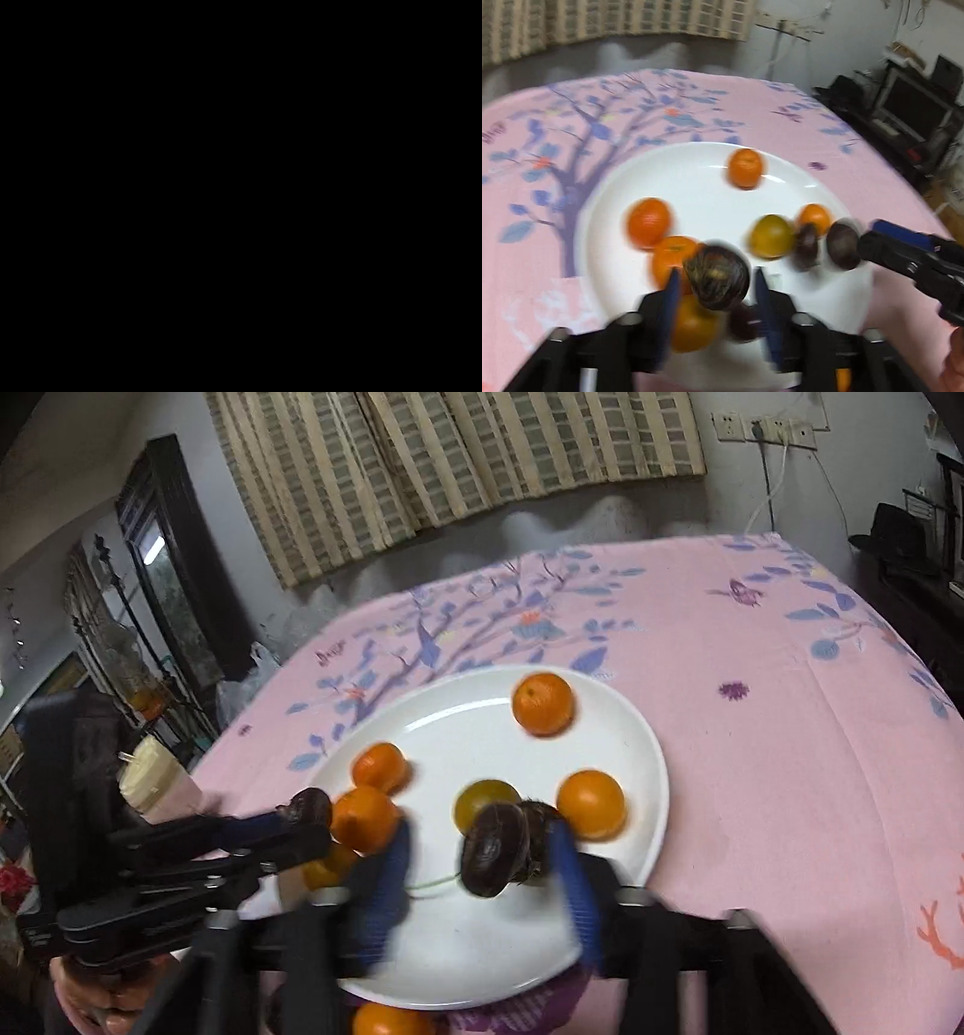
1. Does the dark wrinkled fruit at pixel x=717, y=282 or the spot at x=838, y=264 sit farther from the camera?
the spot at x=838, y=264
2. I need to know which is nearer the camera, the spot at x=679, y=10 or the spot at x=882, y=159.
the spot at x=882, y=159
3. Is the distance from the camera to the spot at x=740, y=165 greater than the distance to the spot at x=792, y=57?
no
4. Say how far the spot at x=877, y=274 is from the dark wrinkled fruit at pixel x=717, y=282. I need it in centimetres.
approx. 22.3cm
